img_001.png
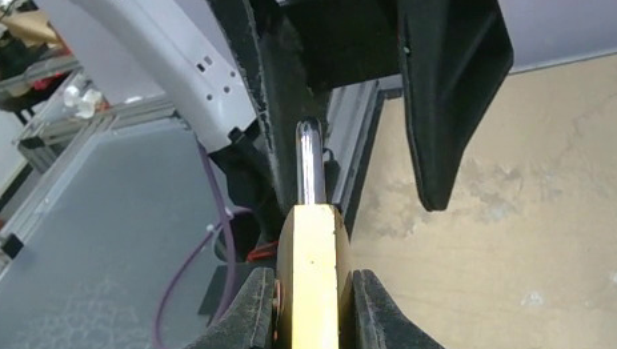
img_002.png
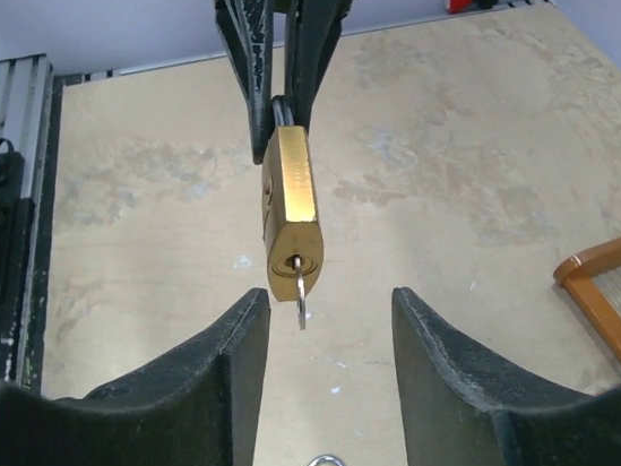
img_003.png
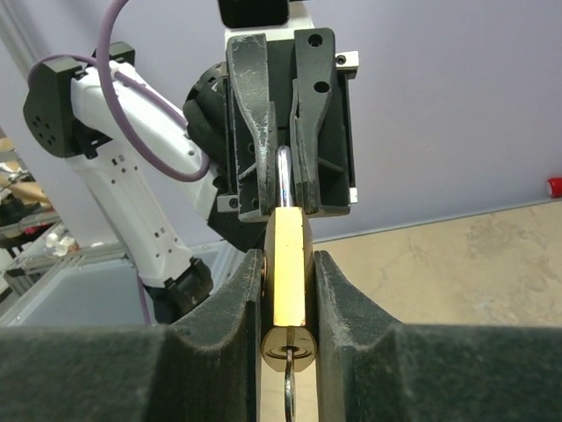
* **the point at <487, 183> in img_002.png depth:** 51.1 centimetres
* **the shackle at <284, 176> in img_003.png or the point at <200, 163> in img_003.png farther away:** the point at <200, 163> in img_003.png
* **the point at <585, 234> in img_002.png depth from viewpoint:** 46.4 centimetres
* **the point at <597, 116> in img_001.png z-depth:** 59.6 centimetres
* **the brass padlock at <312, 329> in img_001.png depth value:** 10.5 centimetres
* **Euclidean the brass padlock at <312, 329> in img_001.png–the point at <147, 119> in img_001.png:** 96.7 centimetres
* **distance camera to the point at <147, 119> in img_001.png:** 102.3 centimetres
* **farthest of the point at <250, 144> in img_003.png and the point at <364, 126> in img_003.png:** the point at <364, 126> in img_003.png
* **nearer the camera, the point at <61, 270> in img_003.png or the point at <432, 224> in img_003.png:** the point at <432, 224> in img_003.png
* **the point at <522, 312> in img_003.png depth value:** 48.0 centimetres
